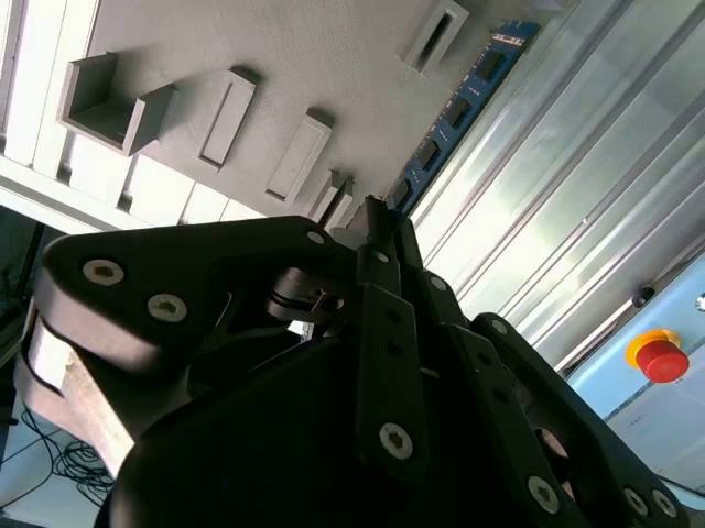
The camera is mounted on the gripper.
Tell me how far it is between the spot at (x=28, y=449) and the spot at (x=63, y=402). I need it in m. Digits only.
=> 1.855
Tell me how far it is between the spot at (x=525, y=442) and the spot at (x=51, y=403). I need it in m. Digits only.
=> 0.089
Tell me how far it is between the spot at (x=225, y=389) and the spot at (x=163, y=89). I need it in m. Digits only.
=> 0.219
